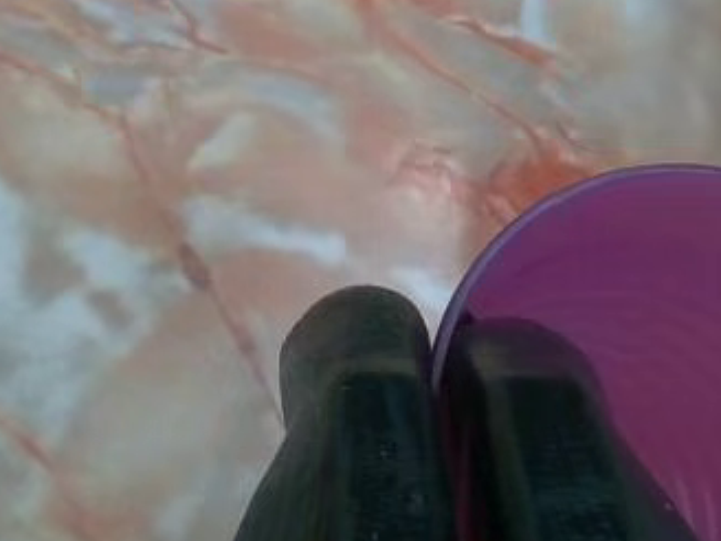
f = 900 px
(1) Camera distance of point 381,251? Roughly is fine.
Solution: 207 millimetres.
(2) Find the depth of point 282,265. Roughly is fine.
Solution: 200 millimetres.
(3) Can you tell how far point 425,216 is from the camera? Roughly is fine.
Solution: 215 millimetres.
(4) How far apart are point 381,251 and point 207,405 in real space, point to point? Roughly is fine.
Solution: 55 millimetres.
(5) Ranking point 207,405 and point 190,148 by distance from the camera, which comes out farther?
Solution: Point 190,148.
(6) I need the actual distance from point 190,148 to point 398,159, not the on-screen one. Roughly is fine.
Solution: 51 millimetres.
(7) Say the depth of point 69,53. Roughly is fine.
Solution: 217 millimetres.
